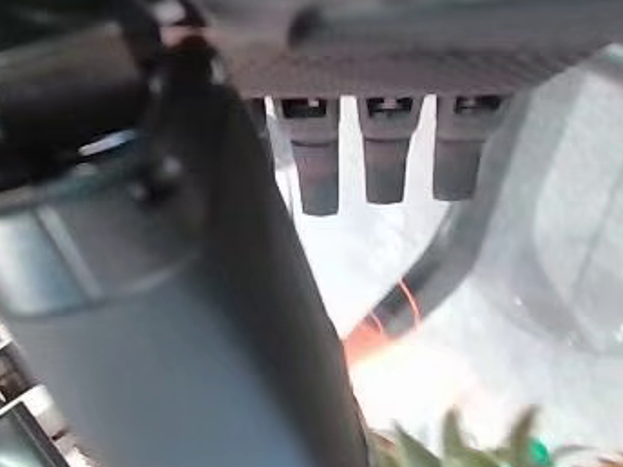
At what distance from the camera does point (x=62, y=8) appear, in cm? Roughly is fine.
5 cm
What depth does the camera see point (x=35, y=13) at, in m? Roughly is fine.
0.05 m
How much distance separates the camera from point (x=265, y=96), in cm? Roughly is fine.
10 cm
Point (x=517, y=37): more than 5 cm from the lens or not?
yes
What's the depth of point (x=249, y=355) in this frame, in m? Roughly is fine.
0.06 m
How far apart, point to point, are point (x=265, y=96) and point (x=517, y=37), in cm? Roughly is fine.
5 cm
